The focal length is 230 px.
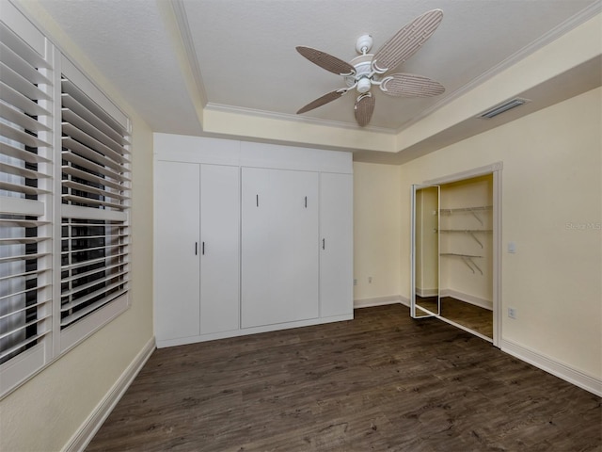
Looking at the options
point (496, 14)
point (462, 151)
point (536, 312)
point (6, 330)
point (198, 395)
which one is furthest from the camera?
point (462, 151)

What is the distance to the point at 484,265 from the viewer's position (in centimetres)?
385

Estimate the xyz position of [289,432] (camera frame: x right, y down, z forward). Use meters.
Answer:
(-0.08, 1.40, 1.57)

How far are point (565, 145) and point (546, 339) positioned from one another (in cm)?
183

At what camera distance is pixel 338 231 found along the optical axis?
11.1 ft

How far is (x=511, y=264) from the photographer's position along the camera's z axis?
8.29 ft

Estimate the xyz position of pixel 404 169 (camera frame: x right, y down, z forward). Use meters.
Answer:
(1.84, -1.01, 4.10)

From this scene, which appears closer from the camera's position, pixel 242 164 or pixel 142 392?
pixel 142 392

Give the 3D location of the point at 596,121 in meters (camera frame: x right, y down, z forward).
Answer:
(2.43, -0.86, 1.90)

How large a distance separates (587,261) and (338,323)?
2.57m

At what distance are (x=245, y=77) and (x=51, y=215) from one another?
182 cm

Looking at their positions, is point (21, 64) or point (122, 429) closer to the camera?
point (21, 64)

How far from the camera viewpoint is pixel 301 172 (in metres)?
3.19

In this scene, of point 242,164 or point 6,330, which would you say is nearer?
point 6,330

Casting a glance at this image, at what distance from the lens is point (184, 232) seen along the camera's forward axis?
2736 millimetres

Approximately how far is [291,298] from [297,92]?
2.48 m

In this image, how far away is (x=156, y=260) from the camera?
266cm

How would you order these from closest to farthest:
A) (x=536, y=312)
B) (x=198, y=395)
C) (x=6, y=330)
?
(x=6, y=330) → (x=198, y=395) → (x=536, y=312)

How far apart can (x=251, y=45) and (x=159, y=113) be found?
1.16 m

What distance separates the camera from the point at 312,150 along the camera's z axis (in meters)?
3.24

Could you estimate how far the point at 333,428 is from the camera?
160 cm

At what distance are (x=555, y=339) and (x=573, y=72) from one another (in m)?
2.27

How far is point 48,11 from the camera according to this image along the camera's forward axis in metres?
1.23
